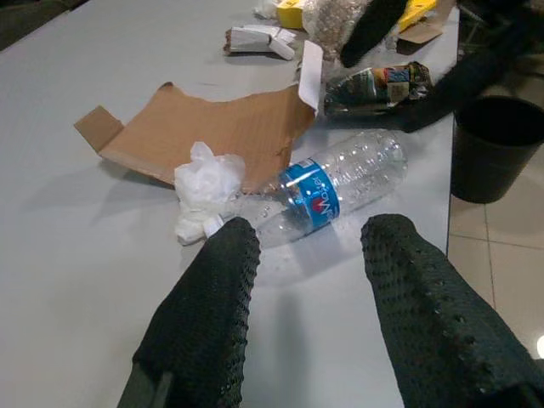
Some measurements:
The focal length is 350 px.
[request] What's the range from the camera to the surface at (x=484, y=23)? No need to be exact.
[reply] The camera is 19 centimeters from the surface at (x=484, y=23).
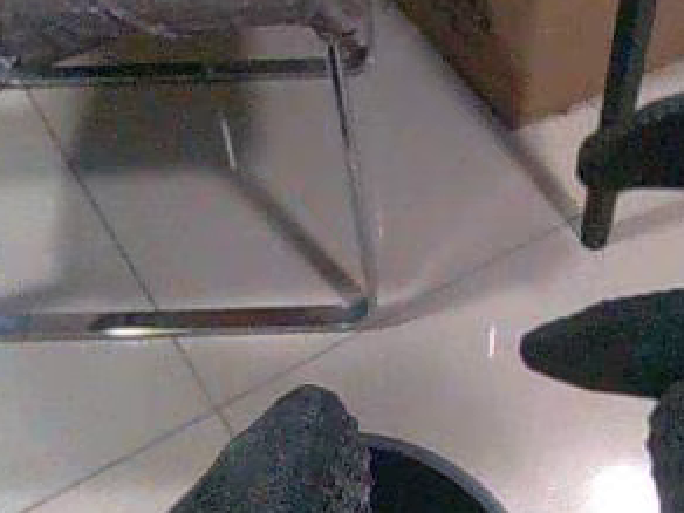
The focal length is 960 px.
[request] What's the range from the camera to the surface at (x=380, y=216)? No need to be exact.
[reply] The camera is 97 centimeters from the surface at (x=380, y=216).
